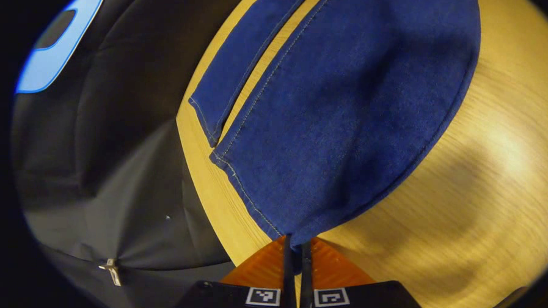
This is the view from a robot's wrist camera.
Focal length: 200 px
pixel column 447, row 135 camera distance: 3 inches
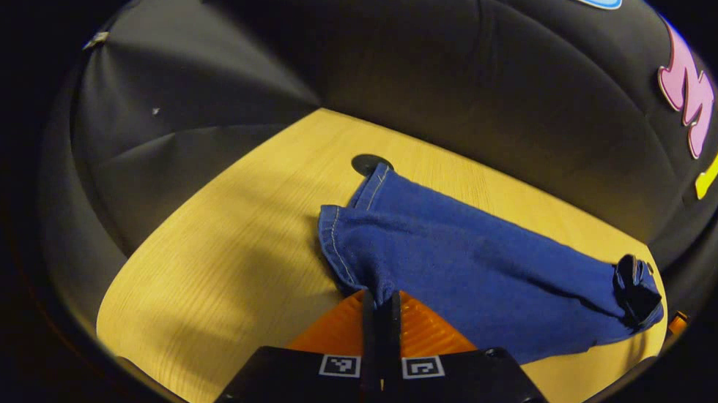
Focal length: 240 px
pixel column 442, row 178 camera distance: 11 inches
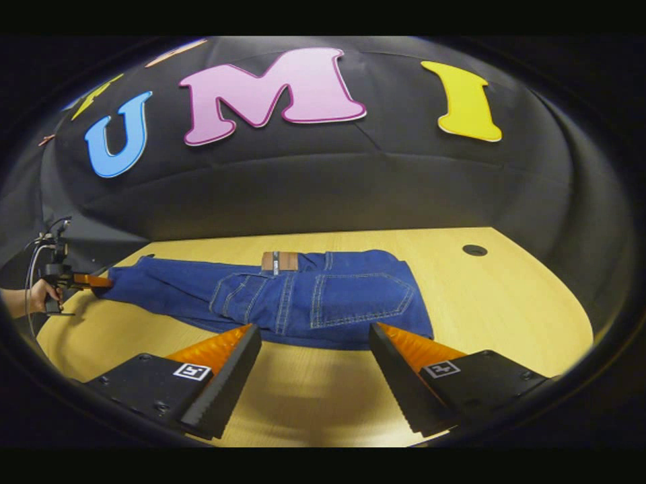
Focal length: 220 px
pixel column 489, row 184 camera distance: 16 inches
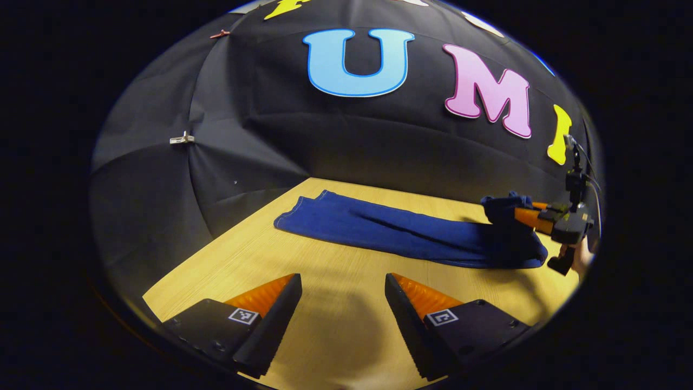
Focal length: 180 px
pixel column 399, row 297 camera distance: 4 inches
